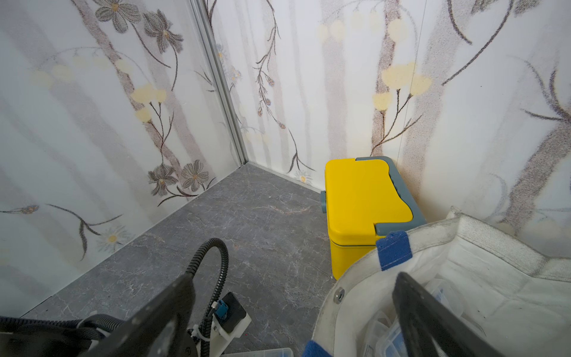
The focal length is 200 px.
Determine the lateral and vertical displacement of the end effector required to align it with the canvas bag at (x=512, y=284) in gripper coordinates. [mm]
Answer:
right: 227; down: 99
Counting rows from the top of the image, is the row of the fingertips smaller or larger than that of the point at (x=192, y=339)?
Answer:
smaller
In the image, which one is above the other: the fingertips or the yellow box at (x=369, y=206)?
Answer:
the yellow box at (x=369, y=206)
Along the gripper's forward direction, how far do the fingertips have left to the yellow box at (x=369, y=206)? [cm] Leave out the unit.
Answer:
24.6
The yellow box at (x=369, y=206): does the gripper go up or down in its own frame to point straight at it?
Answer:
down
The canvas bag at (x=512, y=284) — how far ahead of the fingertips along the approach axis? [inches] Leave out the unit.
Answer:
3.0
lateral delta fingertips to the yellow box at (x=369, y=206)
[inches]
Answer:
right: 5.7
